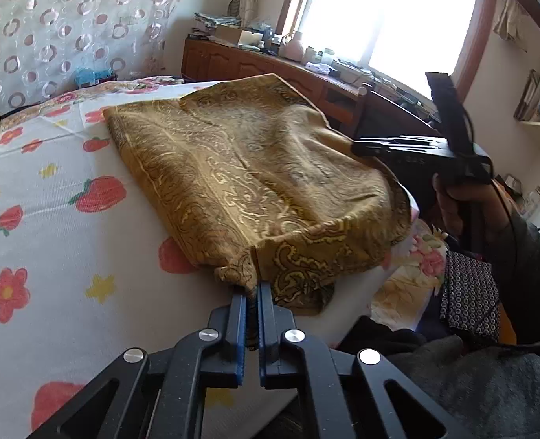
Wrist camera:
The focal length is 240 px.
What depth would a depth sensor at the camera report for the point at <245, 75>?
A: 2.995 m
B: 1.482 m
C: 2.107 m
B
Checking: how far is the point at <225, 357> from the point at <245, 75>?
A: 0.529 m
B: 0.967 m
C: 1.769 m
D: 0.289 m
C
I'd like the distance from the camera to the point at <407, 324>.
A: 3.245 m
B: 0.847 m
C: 1.658 m
D: 0.433 m
D
Depth reading at the point at <329, 235>?
A: 0.224 m
B: 0.153 m
B
